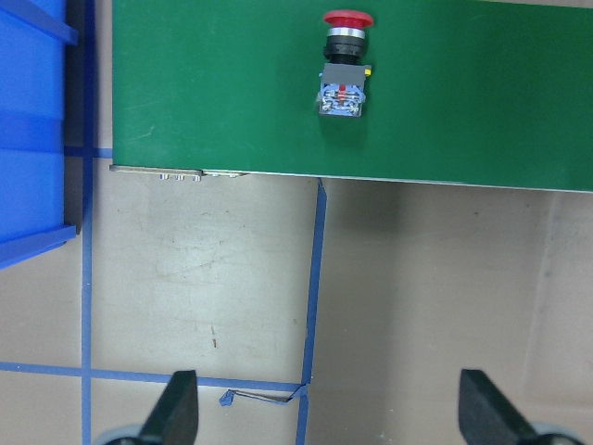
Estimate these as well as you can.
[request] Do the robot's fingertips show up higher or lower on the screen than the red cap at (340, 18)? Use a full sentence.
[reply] In the image, the robot's fingertips appear lower than the red cap at (340, 18).
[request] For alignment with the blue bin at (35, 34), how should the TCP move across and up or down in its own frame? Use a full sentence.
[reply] The alignment correction needed for the blue bin at (35, 34) in the end effector's frame is 23.7 centimeters left and 19.4 centimeters up.
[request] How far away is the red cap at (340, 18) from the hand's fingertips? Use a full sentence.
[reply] The red cap at (340, 18) lies roughly 28.3 centimeters from the fingertips.
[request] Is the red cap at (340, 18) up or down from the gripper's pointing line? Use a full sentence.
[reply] To aim directly at the red cap at (340, 18), the end effector must shift, in its own frame, up.
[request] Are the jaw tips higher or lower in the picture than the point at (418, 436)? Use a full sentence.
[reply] The jaw tips are higher in the picture.
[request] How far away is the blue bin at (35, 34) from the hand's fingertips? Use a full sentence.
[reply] The blue bin at (35, 34) lies roughly 37.9 centimeters from the fingertips.
